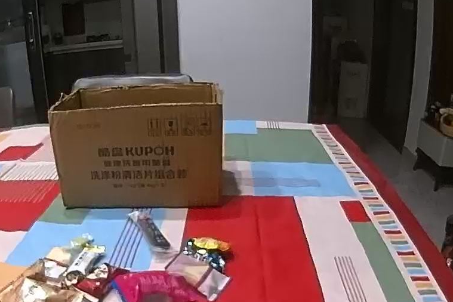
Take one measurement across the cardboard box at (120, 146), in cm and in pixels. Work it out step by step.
True size ≈ 23.1 cm
Edges: (53, 149), (222, 143)
Size in the image = √((222 - 53)² + (149 - 143)²) = 169 px
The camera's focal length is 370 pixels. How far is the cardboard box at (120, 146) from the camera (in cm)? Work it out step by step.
Depth = focal length · true size / size in the image = 370 · 23.1 / 169 = 50.6 cm
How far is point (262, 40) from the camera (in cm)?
148.5
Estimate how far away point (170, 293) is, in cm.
34.8
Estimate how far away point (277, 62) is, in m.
1.525
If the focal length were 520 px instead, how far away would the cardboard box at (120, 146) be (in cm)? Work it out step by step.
Depth = focal length · true size / size in the image = 520 · 23.1 / 169 = 71.1 cm
